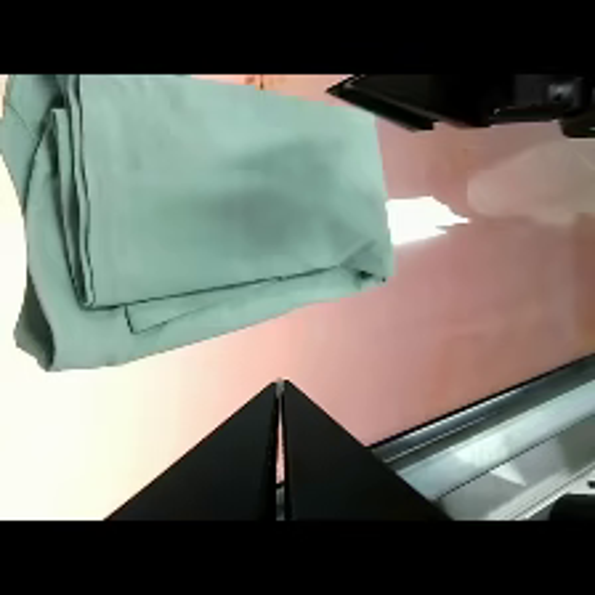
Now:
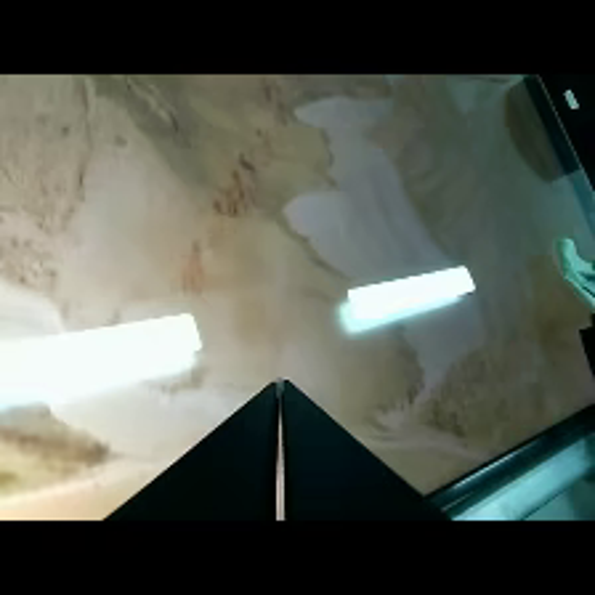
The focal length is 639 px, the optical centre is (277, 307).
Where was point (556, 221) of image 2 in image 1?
out of view
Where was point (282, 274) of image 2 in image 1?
[319, 180]
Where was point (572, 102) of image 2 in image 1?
out of view
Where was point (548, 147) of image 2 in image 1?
out of view
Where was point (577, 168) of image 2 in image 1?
out of view
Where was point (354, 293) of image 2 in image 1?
[391, 207]
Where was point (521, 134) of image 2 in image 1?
out of view
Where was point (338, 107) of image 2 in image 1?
out of view
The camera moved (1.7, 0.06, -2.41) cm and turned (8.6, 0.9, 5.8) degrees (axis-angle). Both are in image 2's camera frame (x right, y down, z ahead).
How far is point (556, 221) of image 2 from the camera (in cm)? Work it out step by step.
Match in image 1: out of view, so can't triangulate
Estimated depth ≈ 102.1 cm
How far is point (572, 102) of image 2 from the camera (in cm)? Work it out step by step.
Match in image 1: out of view, so can't triangulate
Estimated depth ≈ 115.5 cm
